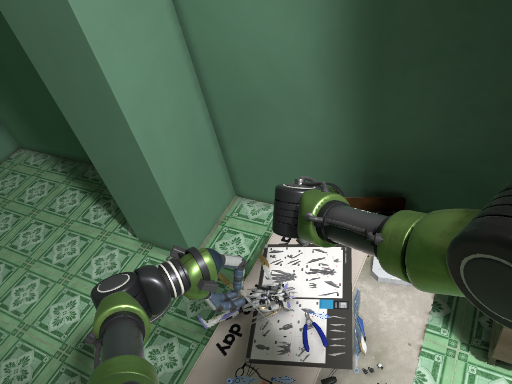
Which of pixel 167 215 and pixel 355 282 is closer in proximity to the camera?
pixel 355 282

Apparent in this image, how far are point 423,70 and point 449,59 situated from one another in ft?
0.234

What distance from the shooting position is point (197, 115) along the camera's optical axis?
1.603 meters

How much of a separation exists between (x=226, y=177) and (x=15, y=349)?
1.052 m

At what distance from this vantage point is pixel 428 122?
1.261m

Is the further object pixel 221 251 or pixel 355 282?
pixel 221 251

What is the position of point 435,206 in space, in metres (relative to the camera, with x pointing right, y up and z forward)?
(0.619, -0.050, 1.474)

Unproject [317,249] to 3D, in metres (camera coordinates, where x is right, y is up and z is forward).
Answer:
(0.187, -0.175, 1.301)

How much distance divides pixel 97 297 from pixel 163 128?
923 mm

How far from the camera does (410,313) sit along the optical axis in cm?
110.2

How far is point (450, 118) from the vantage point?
48.04 inches

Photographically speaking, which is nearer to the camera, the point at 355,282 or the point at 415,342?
the point at 415,342

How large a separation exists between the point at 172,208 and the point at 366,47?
0.861 m

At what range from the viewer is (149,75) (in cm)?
134.5

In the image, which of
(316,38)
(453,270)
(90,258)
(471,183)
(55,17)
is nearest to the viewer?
(453,270)

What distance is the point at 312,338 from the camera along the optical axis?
110.1 cm

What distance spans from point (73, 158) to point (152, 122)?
128.1 cm

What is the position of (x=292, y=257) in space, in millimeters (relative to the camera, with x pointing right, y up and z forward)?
(111, -199, 1298)

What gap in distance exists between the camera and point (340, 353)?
3.472 ft

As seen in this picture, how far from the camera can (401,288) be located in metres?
1.158

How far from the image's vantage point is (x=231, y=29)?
1.349 m

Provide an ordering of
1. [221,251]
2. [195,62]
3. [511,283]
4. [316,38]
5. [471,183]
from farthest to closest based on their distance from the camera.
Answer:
[221,251] → [195,62] → [471,183] → [316,38] → [511,283]

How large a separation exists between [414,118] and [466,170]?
0.237 meters
